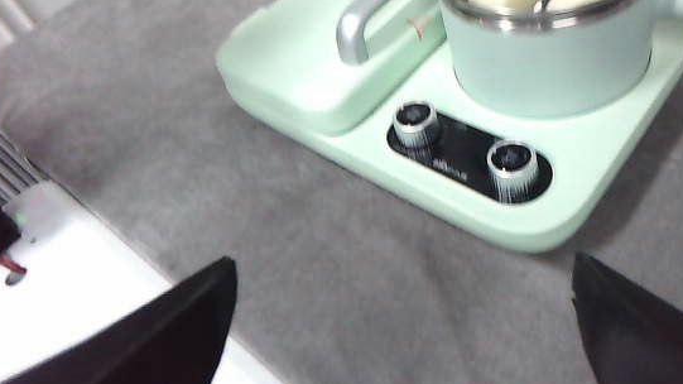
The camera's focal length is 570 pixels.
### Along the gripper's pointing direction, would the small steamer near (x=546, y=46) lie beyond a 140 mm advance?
yes

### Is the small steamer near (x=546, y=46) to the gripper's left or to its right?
The answer is right.

